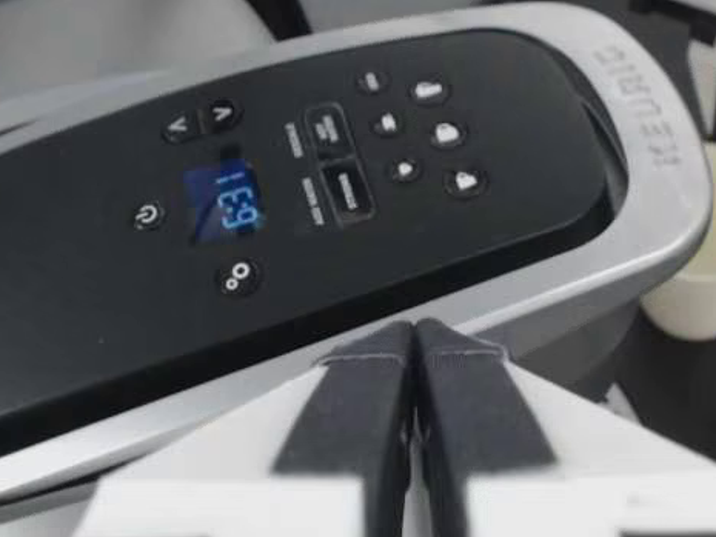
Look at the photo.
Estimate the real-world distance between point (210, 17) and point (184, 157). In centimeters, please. Approximately 7.7 centimeters
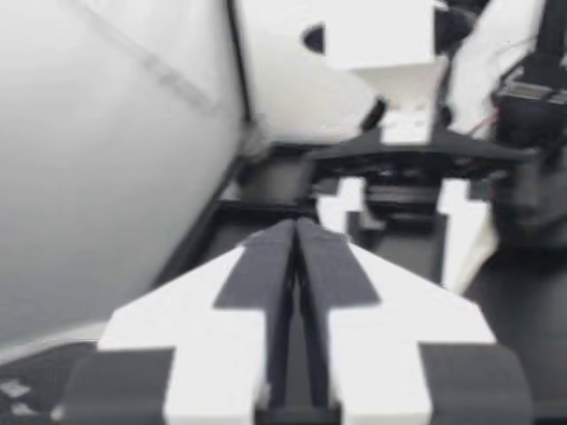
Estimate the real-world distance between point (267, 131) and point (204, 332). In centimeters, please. Approximately 87.1 centimeters
